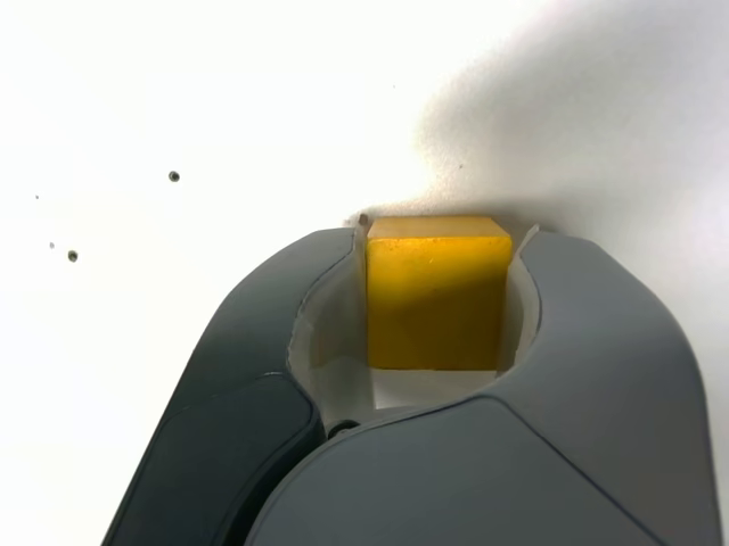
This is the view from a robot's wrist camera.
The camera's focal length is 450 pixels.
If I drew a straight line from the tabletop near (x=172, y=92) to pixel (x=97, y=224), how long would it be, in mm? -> 61 millimetres.
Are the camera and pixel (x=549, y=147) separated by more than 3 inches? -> Yes.
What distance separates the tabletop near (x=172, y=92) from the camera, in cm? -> 15.6 centimetres.
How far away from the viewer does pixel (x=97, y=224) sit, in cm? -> 17.4 centimetres.
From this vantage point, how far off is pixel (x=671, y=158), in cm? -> 14.1 centimetres.
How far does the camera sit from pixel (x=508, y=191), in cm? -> 15.0 centimetres.
